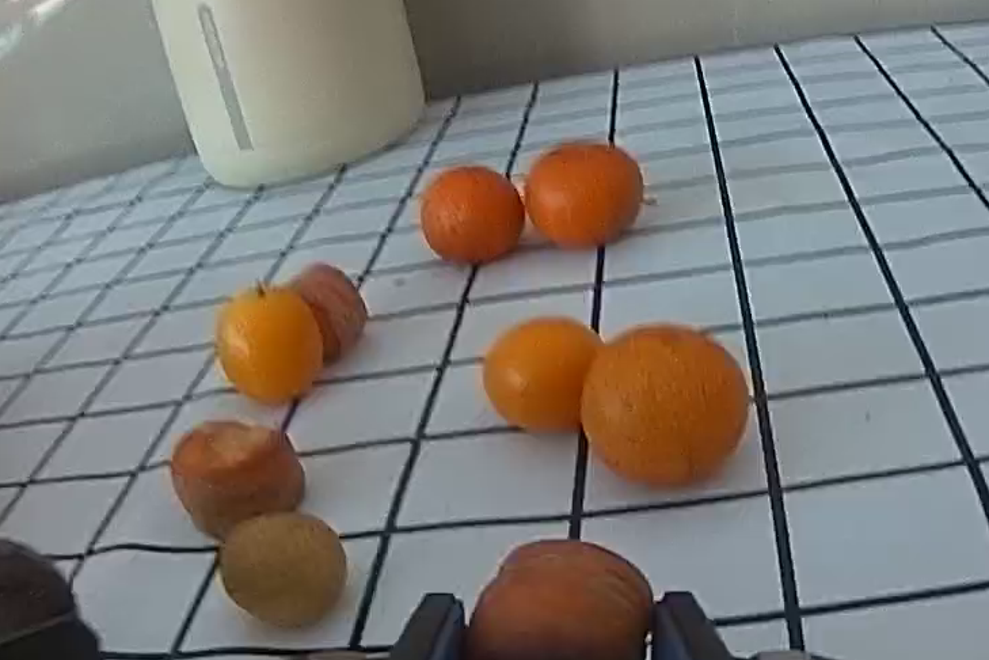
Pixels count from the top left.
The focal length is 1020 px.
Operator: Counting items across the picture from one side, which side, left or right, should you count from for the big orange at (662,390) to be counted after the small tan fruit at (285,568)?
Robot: Left
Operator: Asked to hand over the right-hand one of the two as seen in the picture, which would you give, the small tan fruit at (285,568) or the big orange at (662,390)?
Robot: The big orange
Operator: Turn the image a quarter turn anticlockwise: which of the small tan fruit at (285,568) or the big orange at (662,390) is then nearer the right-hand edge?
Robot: The small tan fruit
